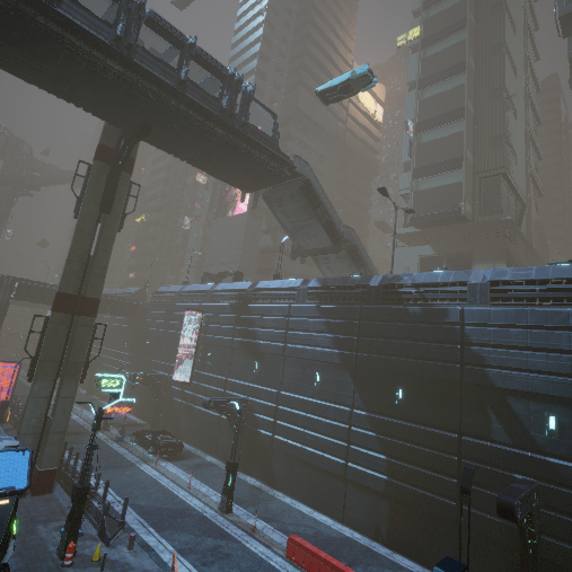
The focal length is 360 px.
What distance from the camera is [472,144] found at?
126ft

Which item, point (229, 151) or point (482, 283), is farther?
point (229, 151)

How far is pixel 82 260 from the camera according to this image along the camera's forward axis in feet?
67.8

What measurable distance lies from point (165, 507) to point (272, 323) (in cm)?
1269

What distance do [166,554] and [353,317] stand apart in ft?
47.4

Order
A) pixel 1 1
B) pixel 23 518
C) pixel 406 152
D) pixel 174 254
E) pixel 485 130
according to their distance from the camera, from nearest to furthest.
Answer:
1. pixel 1 1
2. pixel 23 518
3. pixel 485 130
4. pixel 406 152
5. pixel 174 254

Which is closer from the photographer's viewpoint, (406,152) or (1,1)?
(1,1)

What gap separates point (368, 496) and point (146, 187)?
7664 cm

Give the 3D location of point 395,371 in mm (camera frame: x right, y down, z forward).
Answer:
(5928, 4577, 19640)

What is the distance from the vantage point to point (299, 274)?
55442 mm

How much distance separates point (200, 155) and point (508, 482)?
23574mm

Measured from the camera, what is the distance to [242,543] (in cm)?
1712

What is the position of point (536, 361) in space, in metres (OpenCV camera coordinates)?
(10.68, 3.18, 15.29)

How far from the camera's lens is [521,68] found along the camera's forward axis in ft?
147

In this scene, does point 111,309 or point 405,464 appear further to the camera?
point 111,309

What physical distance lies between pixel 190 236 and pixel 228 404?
45415 mm

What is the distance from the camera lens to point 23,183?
6382 centimetres

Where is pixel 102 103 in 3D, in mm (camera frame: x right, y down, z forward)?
(-9782, -9777, 18988)

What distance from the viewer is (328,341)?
23.2m

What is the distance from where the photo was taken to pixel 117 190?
22.0m

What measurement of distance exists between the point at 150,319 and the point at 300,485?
26.0 meters

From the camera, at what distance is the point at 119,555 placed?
15.1 m

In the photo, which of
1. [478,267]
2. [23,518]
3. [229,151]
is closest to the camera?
[23,518]
